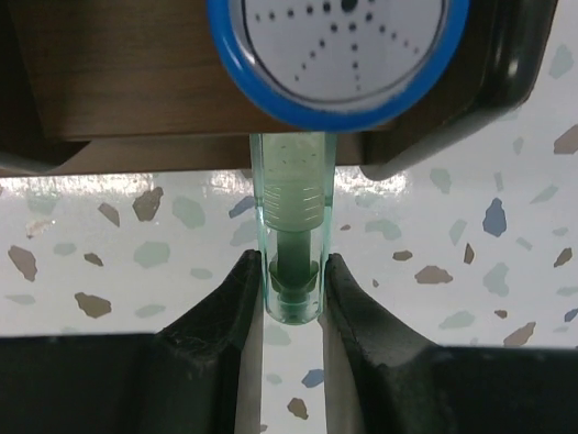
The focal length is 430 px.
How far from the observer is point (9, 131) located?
96 millimetres

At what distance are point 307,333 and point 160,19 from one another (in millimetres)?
185

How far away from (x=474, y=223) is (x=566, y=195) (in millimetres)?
49

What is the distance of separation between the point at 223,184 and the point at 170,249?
0.150 ft

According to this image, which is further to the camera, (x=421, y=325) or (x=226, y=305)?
(x=421, y=325)

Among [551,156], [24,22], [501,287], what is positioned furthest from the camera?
[501,287]

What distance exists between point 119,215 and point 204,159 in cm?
8.0

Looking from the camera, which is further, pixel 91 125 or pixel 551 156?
pixel 551 156

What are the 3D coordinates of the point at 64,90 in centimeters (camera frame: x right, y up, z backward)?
(-5.4, 3.1, -10.4)

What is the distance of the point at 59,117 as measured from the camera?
0.107m

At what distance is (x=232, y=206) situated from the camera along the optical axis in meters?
0.215

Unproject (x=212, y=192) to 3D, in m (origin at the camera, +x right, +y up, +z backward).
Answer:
(-0.037, 0.012, -0.212)

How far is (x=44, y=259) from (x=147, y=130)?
15.1 centimetres

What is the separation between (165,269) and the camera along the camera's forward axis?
0.228 m

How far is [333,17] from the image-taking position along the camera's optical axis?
45 mm

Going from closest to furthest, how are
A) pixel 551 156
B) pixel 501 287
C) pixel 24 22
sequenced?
pixel 24 22, pixel 551 156, pixel 501 287

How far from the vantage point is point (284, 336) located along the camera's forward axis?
0.244 m

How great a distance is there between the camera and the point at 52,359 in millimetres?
34

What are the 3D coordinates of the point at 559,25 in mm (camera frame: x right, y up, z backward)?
(120, 85, -186)

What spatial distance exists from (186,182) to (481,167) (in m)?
0.145

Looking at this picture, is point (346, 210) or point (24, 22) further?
point (346, 210)

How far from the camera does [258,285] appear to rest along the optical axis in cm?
11.9

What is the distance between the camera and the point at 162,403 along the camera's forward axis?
0.033m
